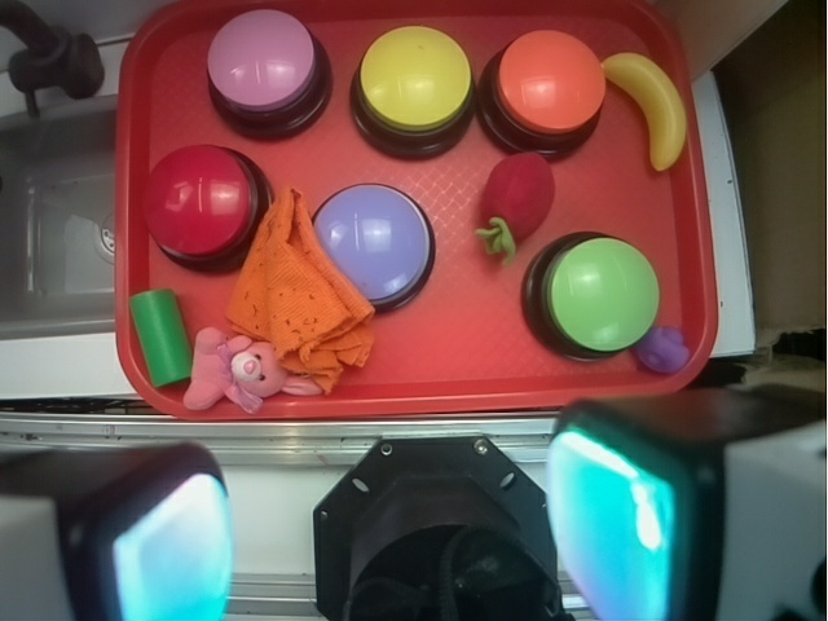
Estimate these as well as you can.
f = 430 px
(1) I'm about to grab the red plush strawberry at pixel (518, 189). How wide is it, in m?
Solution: It measures about 0.04 m.
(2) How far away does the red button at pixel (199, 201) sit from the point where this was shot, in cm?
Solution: Estimated at 27 cm.
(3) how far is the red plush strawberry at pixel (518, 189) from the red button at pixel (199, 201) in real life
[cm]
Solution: My estimate is 20 cm.
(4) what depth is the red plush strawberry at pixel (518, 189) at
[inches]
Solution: Roughly 10 in.
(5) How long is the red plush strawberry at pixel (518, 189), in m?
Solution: Around 0.06 m, longest side.
